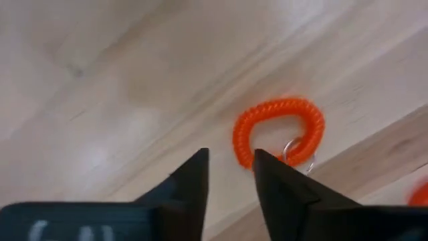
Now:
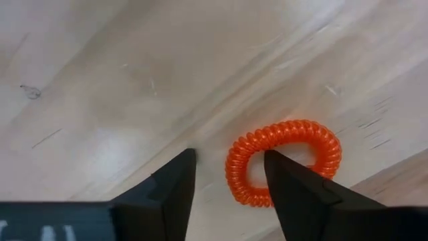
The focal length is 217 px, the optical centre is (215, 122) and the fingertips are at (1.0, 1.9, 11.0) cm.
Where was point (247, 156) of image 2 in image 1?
[250, 126]
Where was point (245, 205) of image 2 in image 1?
[247, 168]
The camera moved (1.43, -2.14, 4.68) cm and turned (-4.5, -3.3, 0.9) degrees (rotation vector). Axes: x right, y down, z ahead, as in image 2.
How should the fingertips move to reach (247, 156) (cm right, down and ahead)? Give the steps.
In image 1: (250, 126)
Lens distortion: small
Corrected for the turn = (250, 126) rotated by (4.5, 3.3, -0.9) degrees = (263, 108)
Disparity in y = 108 - 156 = -48 px
Pixels from centre = 108 - 122 = -14 px
Depth = (focal length × move down - pixels from centre × move ahead) / disparity = (217 × (-2.14) - (-14) × 4.68) / (-48) = (-464.38 - (-65.52)) / (-48) = -398.86 / (-48) = 8.3 cm
Right of the camera = (x - centre x) × depth / focal length = (247 - 215) × 8.3 / 217 = 1.2 cm
Down from the camera = (y - centre y) × depth / focal length = (156 - 122) × 8.3 / 217 = 1.3 cm
Offset = (right, down, depth) - fingertips = (1.2, 1.3, 8.3) - (1.0, 1.9, 11.0) = (0.2, -0.6, -2.7) cm
Between the fingers? maybe
